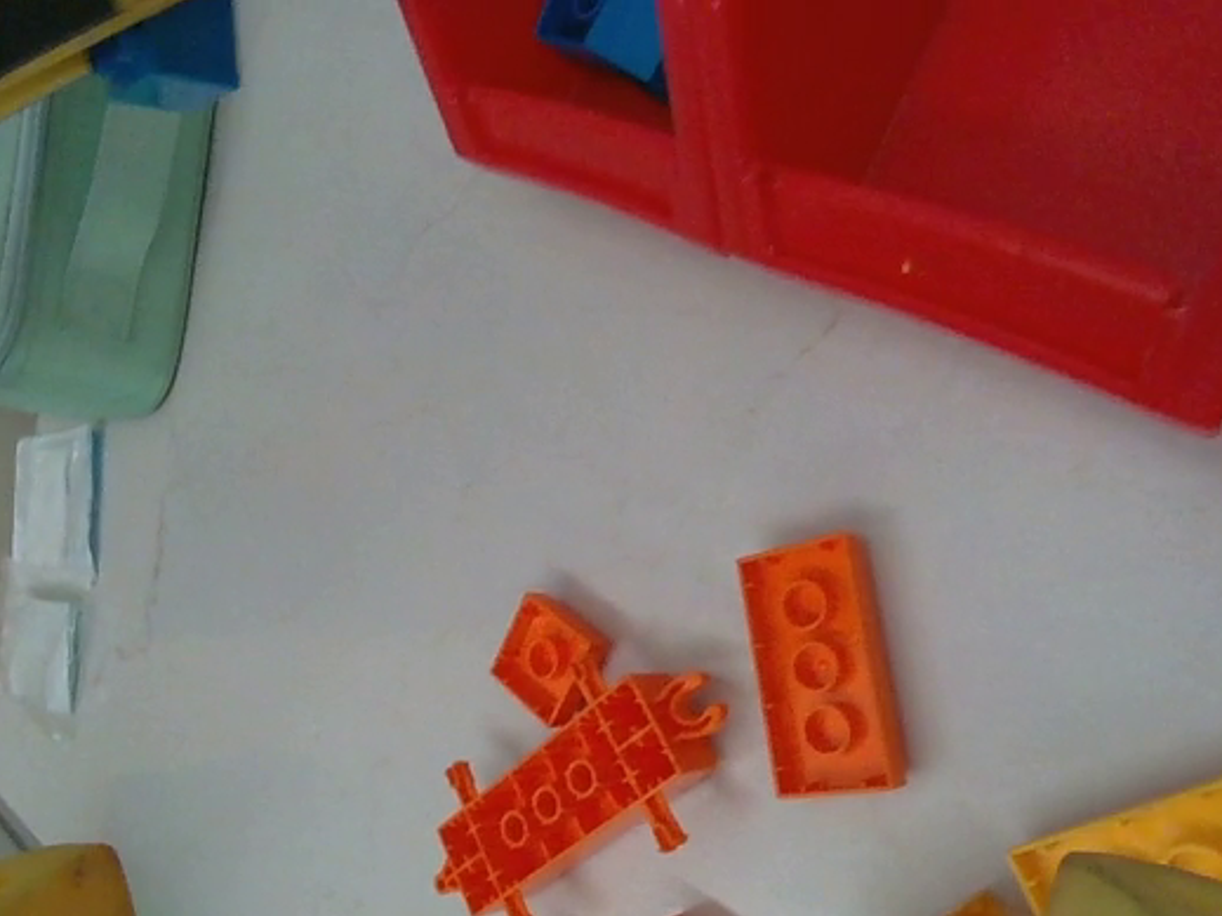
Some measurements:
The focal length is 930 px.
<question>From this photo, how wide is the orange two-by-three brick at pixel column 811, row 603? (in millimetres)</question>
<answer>33 mm</answer>
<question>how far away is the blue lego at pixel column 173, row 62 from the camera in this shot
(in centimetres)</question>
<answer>19.2 cm</answer>
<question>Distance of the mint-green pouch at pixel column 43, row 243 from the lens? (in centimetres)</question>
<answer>42.7 cm</answer>
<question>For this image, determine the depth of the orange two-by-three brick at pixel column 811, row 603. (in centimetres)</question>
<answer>24.1 cm</answer>
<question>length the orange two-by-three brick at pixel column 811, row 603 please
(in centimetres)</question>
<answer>6.3 cm</answer>
